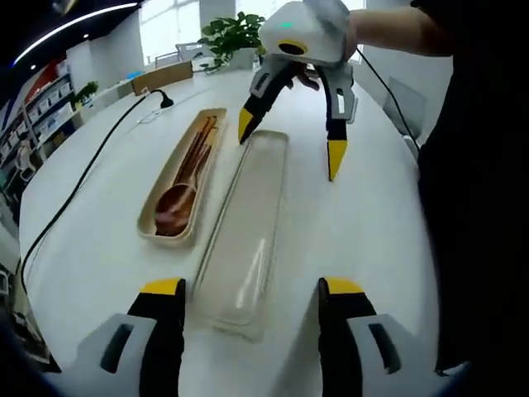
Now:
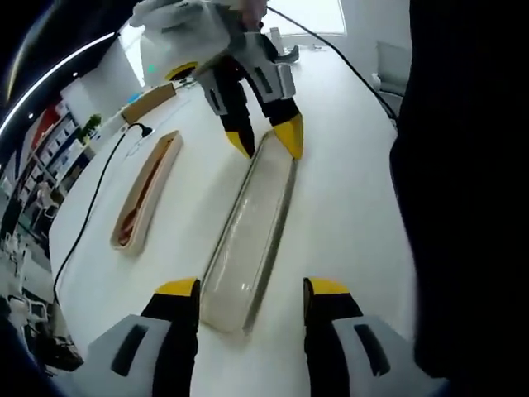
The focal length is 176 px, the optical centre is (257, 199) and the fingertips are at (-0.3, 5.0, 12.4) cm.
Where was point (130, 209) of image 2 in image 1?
[166, 186]
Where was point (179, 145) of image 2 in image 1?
[226, 123]
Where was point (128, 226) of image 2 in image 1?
[170, 208]
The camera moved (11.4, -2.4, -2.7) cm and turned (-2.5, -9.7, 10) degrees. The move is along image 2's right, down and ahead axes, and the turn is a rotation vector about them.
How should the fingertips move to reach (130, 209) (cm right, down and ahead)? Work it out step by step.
Match in image 1: (166, 186)
Lens distortion: too large to triangulate
Depth ≈ 20.2 cm
Right of the camera ≈ -18.3 cm
Down from the camera ≈ 1.4 cm
From the fingertips = (right, down, depth) − fingertips = (-18.3, 1.4, 20.2) − (-0.3, 5.0, 12.4) = (-18.0, -3.6, 7.8) cm
Is that point where the fingertips would close? no
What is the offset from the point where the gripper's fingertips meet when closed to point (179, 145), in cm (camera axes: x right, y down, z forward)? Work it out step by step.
Match in image 1: (226, 123)
Lens distortion: too large to triangulate
Depth ≈ 28.8 cm
Right of the camera ≈ -14.3 cm
Down from the camera ≈ -10.0 cm
From the fingertips = (right, down, depth) − fingertips = (-14.3, -10.0, 28.8) − (-0.3, 5.0, 12.4) = (-14.0, -15.0, 16.4) cm
Is that point where the fingertips would close? no
